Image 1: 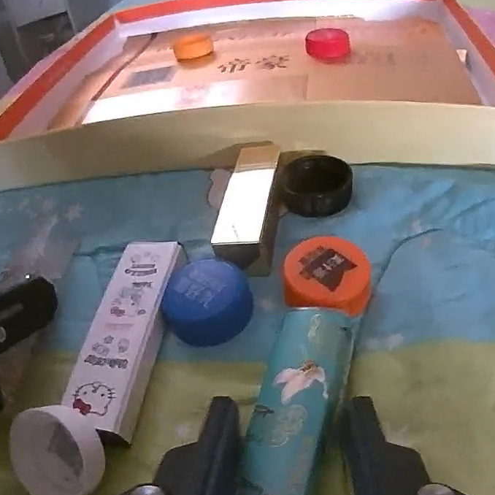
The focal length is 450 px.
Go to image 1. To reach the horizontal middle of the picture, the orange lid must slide left.
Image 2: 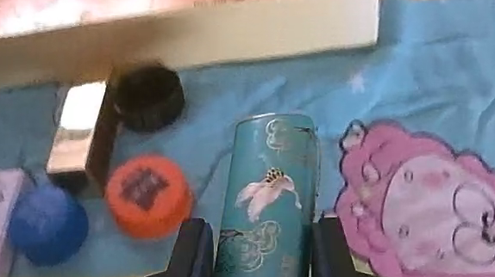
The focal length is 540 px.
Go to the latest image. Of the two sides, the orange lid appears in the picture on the left.
